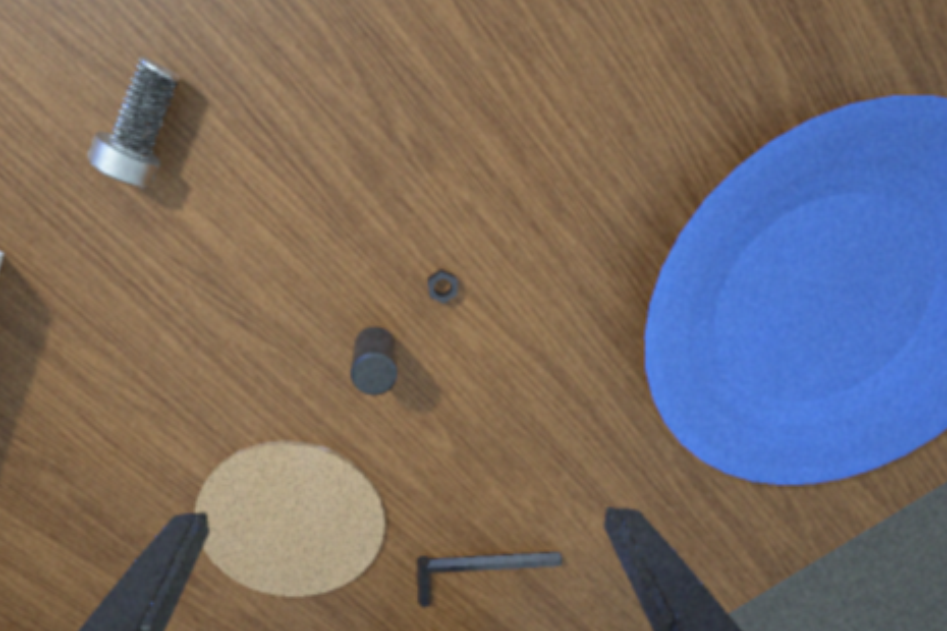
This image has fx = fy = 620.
> What planar move lines the claw up with the bolt near x=135, y=127, no forward motion, in millimetres? Positive means right and up.
[-102, +58]
> is the plate near x=852, y=290 more right than the gripper fingers
yes
> Check which is nearer my gripper tips — the spot at pixel x=324, y=609 or the coaster near x=292, y=518.
coaster near x=292, y=518
> Am I, at my fingertips, closer than 100 mm to the hex key near x=473, y=564?
no
> You're trying to reach the nut near x=447, y=294. Move left or right?
right
